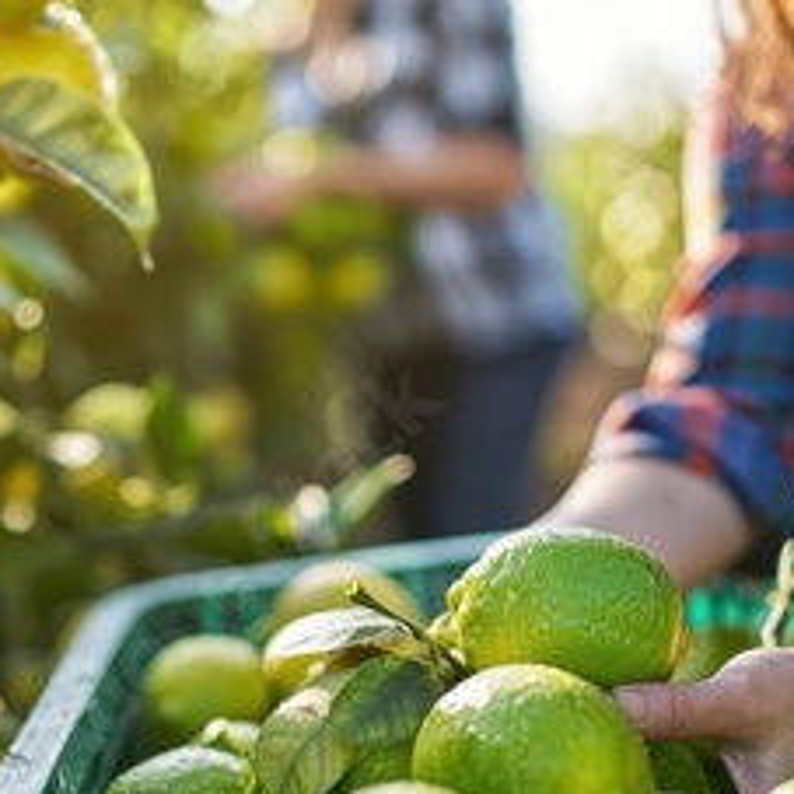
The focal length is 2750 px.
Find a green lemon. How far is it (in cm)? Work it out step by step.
Location: (571, 606)
Opposite edges: (449, 589), (683, 624)
Apparent size = √((683 - 449)² + (624 - 589)²) = 237 px
Physical size ≈ 9.3 cm
Distance from the camera = focal length · physical size / apparent size = 2750 · 9.3 / 237 = 107.9 cm
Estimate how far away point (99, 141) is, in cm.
116.2
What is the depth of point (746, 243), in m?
1.458
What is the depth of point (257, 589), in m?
1.436
